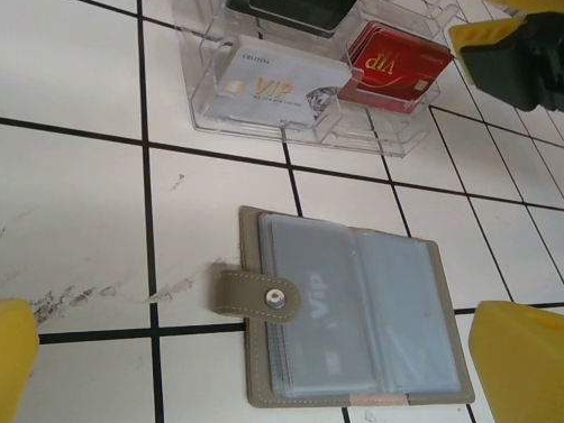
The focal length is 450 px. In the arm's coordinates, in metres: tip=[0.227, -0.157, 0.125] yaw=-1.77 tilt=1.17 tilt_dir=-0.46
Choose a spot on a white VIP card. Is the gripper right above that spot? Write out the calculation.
White VIP card: at (273, 84)
Spot straight below the gripper: (97, 394)
Gap right in the picture ≈ 0.052 m
Gap up in the picture ≈ 0.154 m
Picture right, in the arm's axes = (cos(yaw), sin(yaw)) = (cos(-1.77), sin(-1.77)) = (-0.198, -0.980)
Picture up, in the arm's axes = (-sin(yaw), cos(yaw)) = (0.980, -0.198)
Move = gap right × picture right + gap up × picture up = 0.052 × (-0.198, -0.980) + 0.154 × (0.980, -0.198) = (0.141, -0.081) m
Goal = tip + move = (0.227, -0.157) + (0.141, -0.081) = (0.368, -0.238) m
Length of the move = √(0.141² + (-0.081)²) = 0.163 m
Lined up (within 0.02 m)? 0.163 ≥ 0.02, so no
